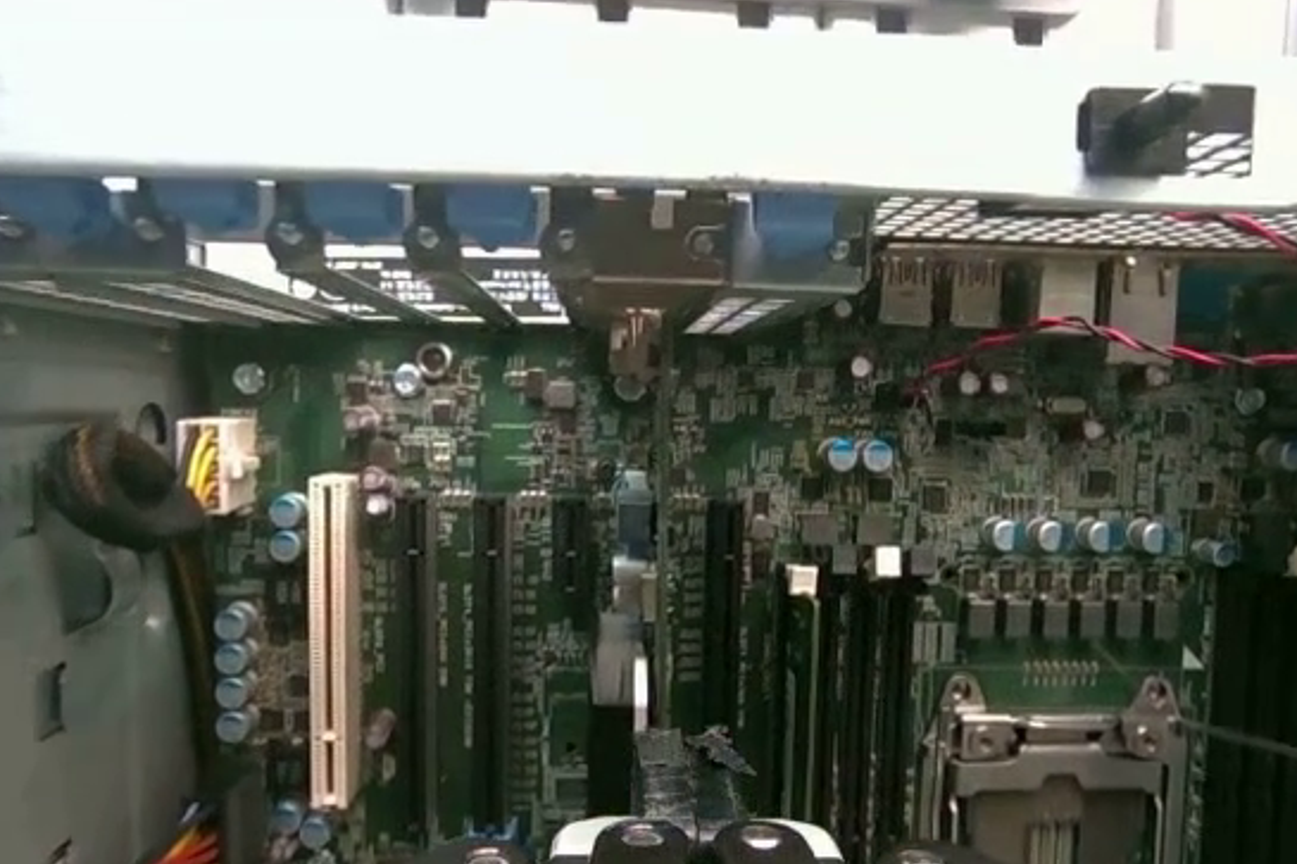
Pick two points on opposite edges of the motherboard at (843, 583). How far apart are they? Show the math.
Real span ~ 27.4 cm
Edges: (215, 570), (1216, 591)
Span in pixels = sqrt((1216 - 215)**2 + (591 - 570)**2) = 1001 px
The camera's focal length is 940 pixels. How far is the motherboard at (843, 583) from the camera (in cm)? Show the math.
Depth = focal length * real span / span in pixels = 940 * 27.4 / 1001 = 25.7 cm
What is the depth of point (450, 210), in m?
0.127
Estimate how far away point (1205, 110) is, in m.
0.101
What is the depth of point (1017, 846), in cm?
26.0
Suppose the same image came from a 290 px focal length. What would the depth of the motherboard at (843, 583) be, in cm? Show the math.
Depth = focal length * real span / span in pixels = 290 * 27.4 / 1001 = 7.9 cm
